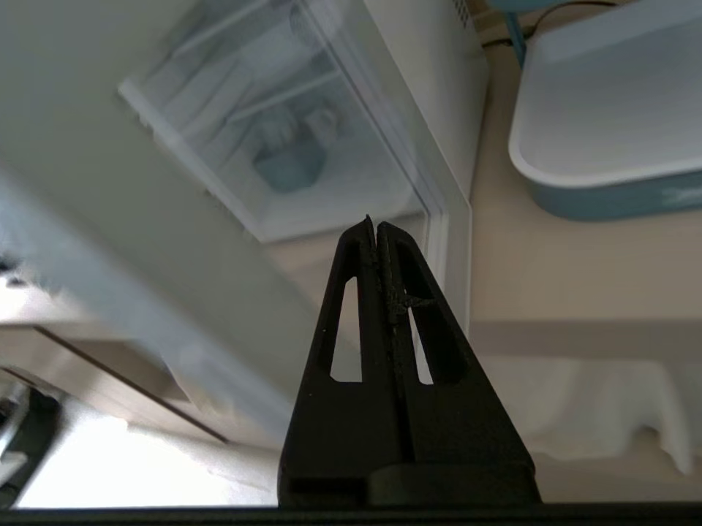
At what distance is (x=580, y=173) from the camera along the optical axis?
1.649 ft

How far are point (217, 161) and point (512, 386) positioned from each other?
612mm

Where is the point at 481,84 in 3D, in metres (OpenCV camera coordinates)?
(0.195, -0.269, 0.722)

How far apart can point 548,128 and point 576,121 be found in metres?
0.039

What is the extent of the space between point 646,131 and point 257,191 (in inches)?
22.09

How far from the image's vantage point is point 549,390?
0.775 meters

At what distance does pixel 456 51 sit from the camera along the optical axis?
0.637 metres

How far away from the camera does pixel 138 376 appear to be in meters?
1.495

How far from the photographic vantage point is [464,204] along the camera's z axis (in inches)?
23.33

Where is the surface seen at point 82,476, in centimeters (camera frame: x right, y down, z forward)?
(-131.3, 104.7, 228.2)

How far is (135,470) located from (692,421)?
211.9cm

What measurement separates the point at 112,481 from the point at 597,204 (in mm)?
2354

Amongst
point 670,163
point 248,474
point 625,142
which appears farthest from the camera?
point 248,474

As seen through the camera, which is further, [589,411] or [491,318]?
[589,411]

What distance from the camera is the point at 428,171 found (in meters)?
0.542

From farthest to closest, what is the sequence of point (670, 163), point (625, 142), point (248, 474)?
point (248, 474), point (625, 142), point (670, 163)

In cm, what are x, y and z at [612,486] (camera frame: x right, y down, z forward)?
(46.2, 39.7, 85.4)

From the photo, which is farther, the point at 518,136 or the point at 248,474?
the point at 248,474

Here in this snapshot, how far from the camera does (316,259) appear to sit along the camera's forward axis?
2.393 feet

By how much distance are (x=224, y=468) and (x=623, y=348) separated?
1.649 meters

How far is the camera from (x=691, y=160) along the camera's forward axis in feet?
1.429

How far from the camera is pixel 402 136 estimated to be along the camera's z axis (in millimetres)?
499

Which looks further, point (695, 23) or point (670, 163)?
point (695, 23)
